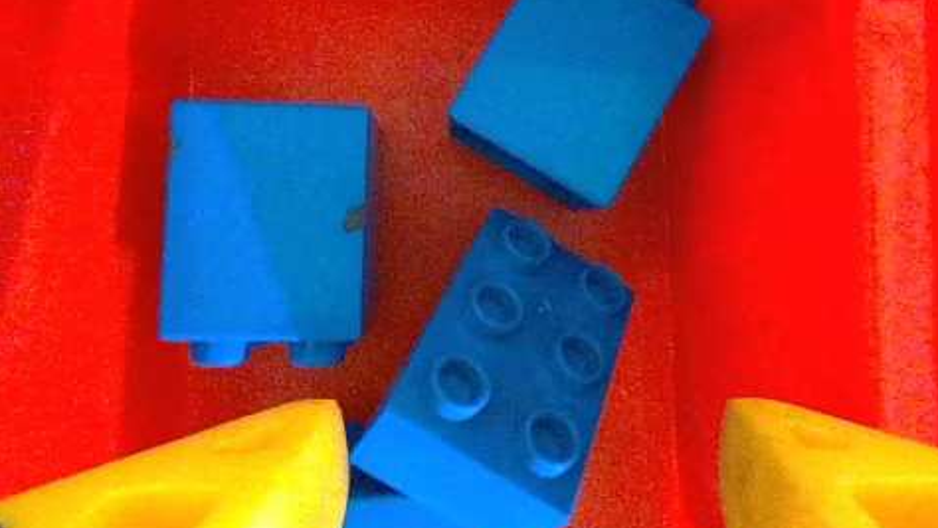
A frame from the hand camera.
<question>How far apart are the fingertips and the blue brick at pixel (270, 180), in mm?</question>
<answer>Distance is 61 millimeters.</answer>
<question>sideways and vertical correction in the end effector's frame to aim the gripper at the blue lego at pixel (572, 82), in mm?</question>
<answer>Move 7 millimeters right and 25 millimeters up.</answer>
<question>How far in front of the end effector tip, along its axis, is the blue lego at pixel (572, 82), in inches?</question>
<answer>Approx. 2.2 inches.</answer>
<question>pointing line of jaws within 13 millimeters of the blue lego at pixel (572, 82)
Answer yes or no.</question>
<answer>No.</answer>
